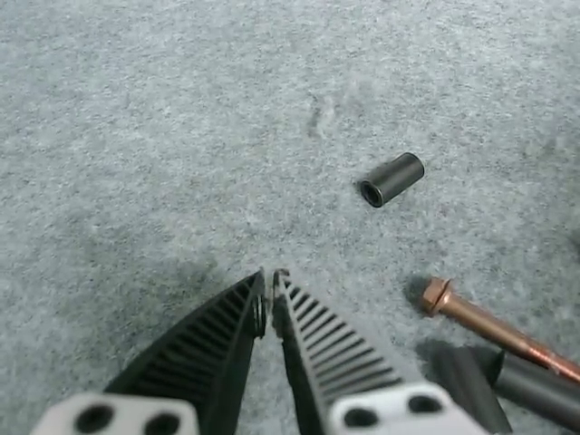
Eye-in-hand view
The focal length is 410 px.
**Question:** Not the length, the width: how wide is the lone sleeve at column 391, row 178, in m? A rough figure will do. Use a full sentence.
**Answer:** The width of the lone sleeve at column 391, row 178 is 0.02 m.

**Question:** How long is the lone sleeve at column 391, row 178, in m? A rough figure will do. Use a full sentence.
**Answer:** At full length, the lone sleeve at column 391, row 178 measures close to 0.04 m.

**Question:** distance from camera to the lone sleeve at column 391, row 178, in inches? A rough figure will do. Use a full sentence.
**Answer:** The z-distance from the camera to the lone sleeve at column 391, row 178 is 9 in.

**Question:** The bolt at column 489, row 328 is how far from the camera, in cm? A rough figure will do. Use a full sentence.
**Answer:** Seen from the camera, the bolt at column 489, row 328 lies at a depth of 18 cm.

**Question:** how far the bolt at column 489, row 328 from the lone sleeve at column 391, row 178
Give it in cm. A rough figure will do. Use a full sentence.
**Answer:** The distance from the bolt at column 489, row 328 to the lone sleeve at column 391, row 178 is 9 cm.

